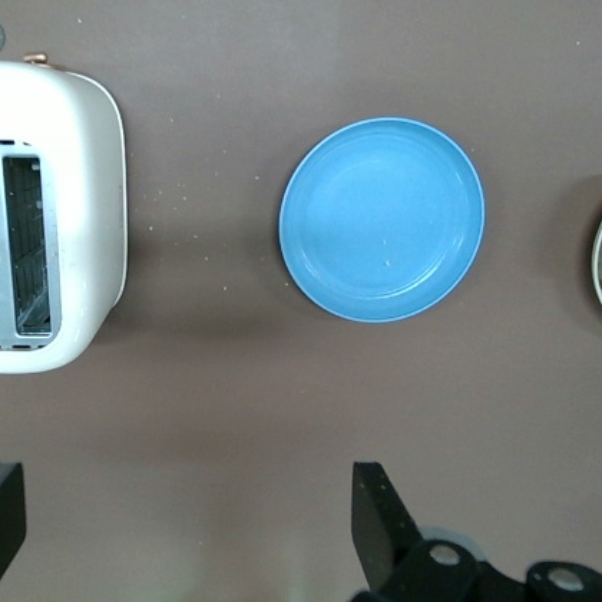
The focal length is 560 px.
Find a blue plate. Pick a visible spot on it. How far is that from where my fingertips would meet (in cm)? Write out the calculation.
Where the fingertips would meet: pixel (190, 474), depth ≈ 16.4 cm
Blue plate: pixel (381, 222), depth ≈ 55.0 cm
Ahead = object depth − fingertip depth = 55.0 − 16.4 = 38.6 cm
Right of the fingertips ≈ 16.5 cm
Down from the fingertips ≈ -10.3 cm
Straight-line distance = √(ahead² + right² + down²) = √(38.6² + 16.5² + (-10.3)²) = 43.2 cm
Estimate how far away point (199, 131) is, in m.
0.527
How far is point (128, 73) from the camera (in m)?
0.512
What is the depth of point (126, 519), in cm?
63.3
